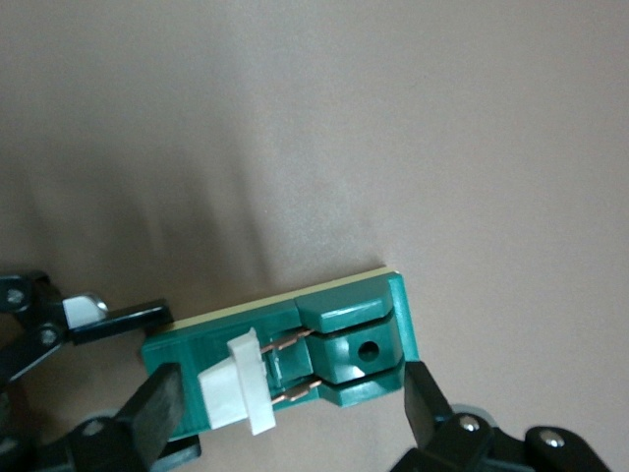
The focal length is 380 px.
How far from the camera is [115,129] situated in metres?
0.176

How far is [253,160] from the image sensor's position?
0.187 metres

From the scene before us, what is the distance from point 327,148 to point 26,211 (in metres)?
0.143

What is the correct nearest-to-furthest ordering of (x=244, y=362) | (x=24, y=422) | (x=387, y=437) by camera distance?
(x=244, y=362) → (x=24, y=422) → (x=387, y=437)

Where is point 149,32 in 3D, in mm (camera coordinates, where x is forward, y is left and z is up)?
(176, 78, 96)

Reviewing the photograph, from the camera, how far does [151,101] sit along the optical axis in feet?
0.584

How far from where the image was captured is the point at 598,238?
0.224 meters

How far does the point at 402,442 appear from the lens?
0.210 meters

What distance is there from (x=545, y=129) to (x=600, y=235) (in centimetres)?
7.2

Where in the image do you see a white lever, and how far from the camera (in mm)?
[237,384], 145 mm

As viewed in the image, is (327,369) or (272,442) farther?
(272,442)

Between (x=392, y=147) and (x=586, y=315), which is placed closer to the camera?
(x=392, y=147)

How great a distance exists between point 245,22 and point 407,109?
0.092 m

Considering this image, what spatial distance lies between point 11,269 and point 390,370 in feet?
0.576

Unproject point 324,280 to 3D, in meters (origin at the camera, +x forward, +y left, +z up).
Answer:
(0.197, -0.004, -0.022)

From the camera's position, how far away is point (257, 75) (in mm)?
186

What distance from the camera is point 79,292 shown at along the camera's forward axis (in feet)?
0.580

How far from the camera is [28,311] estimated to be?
14.2 cm
